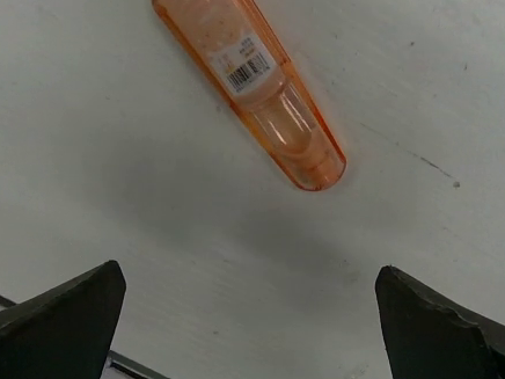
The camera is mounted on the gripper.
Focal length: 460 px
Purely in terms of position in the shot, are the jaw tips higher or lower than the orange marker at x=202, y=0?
Lower
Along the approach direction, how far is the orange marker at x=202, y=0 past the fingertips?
Approx. 56 mm
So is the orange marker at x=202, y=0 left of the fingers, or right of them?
Left
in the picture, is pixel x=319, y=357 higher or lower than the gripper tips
Lower
